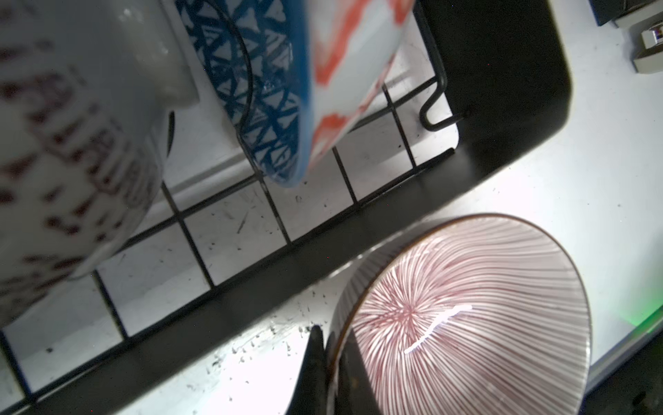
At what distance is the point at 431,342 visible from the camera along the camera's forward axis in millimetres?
129

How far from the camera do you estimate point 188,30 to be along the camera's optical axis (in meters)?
0.104

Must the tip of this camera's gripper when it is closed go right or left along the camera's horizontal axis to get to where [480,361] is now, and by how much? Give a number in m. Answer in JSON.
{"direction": "right", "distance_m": 0.080}

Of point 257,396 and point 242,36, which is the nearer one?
point 242,36

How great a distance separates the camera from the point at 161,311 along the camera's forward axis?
0.116 m

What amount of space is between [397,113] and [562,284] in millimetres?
110

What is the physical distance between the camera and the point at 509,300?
0.117m

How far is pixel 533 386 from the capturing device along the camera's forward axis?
0.110 meters

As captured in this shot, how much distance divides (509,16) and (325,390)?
0.437 feet

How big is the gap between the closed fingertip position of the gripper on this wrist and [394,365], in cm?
5.5

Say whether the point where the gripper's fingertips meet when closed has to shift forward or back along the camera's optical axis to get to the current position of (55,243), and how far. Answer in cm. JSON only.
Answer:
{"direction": "back", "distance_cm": 5.0}

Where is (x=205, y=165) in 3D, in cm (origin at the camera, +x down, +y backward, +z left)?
(-1.7, -11.7, 6.2)

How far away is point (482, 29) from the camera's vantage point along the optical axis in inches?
3.70

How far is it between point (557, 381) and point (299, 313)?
125mm

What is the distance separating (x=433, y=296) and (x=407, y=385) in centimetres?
4.5

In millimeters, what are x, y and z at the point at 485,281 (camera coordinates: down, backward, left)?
(38, -119, -80)

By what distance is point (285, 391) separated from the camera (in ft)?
0.430

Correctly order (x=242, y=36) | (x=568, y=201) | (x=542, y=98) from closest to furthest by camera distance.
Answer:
1. (x=542, y=98)
2. (x=242, y=36)
3. (x=568, y=201)

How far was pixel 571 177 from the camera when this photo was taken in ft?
0.556

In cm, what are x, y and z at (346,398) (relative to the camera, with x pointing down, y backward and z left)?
(5.0, -6.4, -0.4)

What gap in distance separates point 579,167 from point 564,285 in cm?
11.9

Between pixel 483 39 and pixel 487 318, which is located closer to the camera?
pixel 483 39

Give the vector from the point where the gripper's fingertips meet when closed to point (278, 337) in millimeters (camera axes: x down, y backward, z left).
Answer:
(19, -36, 28)

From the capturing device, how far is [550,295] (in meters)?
0.108

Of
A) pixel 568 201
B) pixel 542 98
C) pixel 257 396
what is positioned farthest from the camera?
pixel 568 201

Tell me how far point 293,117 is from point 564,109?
0.097m
